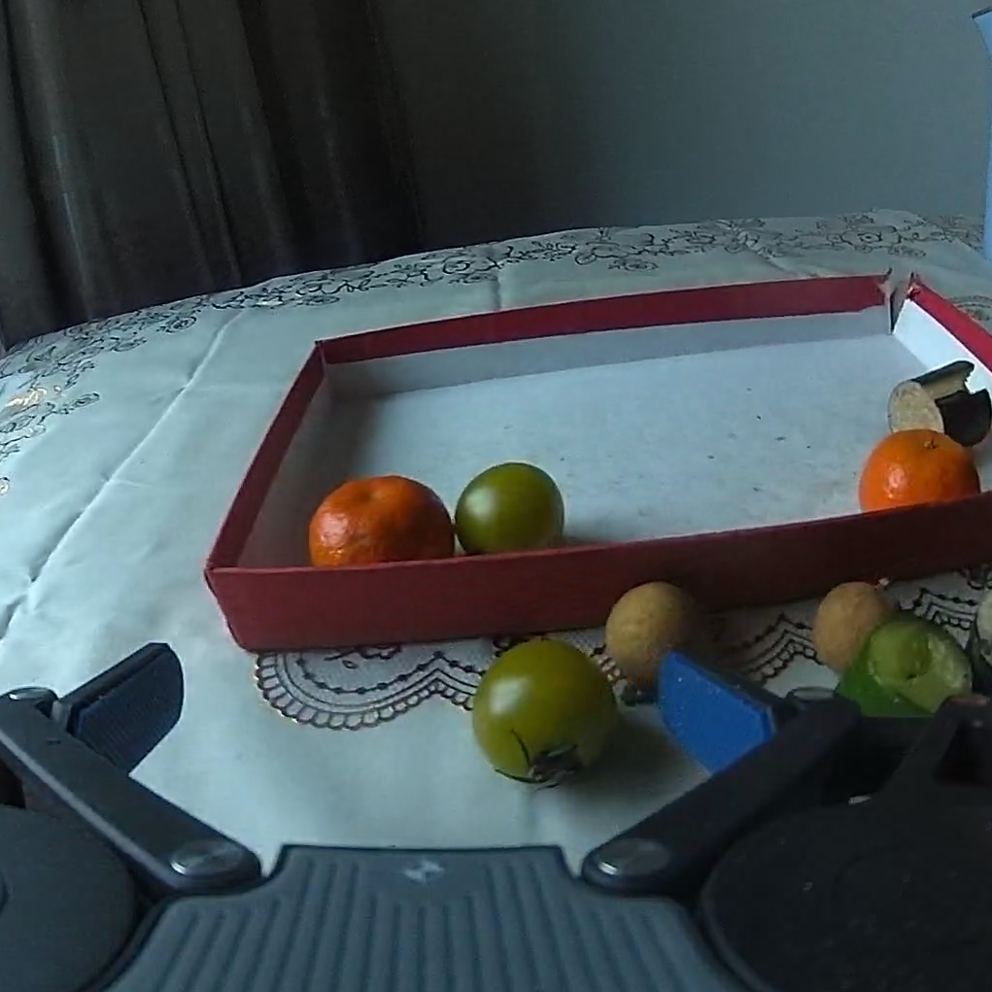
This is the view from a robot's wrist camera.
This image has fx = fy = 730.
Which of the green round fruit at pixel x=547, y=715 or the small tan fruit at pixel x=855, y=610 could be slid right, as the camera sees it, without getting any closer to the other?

the small tan fruit

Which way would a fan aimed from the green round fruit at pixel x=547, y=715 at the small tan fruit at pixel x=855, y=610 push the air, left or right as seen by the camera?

right

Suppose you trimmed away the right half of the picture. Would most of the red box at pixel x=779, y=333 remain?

no

